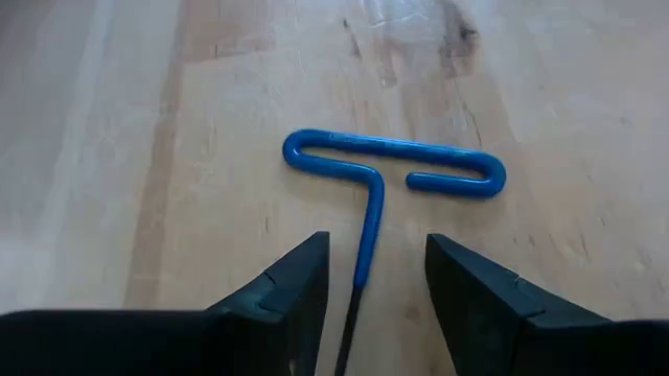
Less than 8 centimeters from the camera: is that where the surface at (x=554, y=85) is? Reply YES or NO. NO
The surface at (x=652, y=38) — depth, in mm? 130 millimeters
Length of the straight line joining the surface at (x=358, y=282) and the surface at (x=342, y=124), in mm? 61 millimeters
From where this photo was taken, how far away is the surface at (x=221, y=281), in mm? 115 millimeters
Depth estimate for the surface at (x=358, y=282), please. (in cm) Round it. 11 centimeters
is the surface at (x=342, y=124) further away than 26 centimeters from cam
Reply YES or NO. NO
